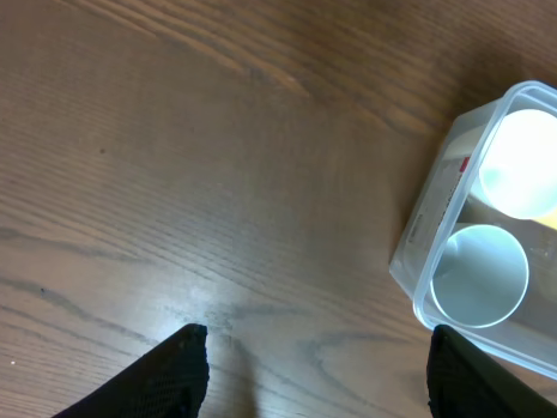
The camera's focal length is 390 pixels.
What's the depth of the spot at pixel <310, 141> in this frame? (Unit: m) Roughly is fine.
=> Somewhere near 0.34 m.
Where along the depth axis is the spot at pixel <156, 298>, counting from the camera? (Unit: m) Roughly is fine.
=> Somewhere near 0.35 m.
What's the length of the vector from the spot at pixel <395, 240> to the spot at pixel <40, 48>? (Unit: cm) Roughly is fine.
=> approx 34 cm
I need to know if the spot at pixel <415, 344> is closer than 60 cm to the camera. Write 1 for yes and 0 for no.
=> 1
